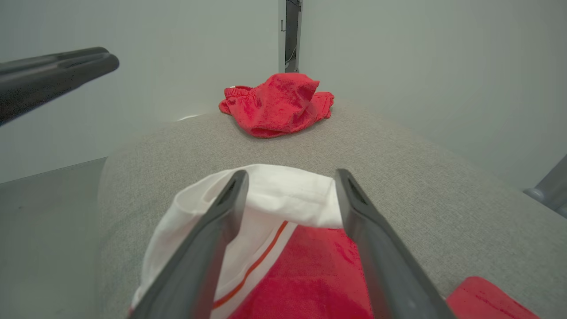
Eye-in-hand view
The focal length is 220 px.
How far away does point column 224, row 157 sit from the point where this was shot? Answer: 30.9 cm.
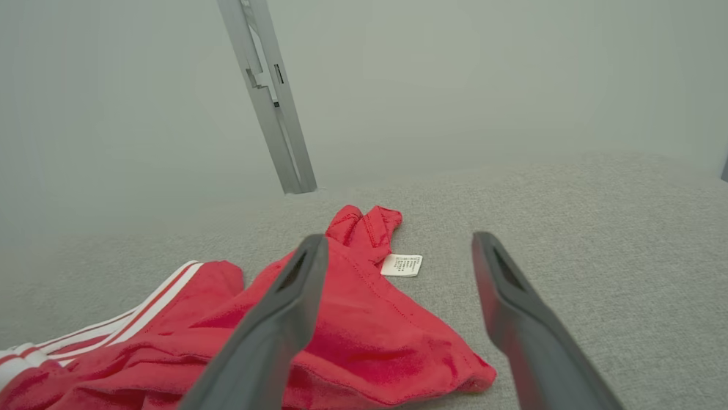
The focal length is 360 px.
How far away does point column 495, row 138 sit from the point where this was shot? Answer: 73.4 cm.
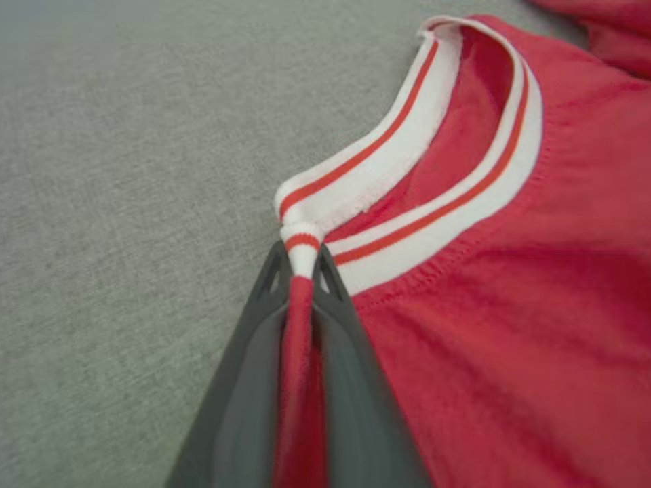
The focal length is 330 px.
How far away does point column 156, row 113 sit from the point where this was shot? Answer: 13.8 cm.
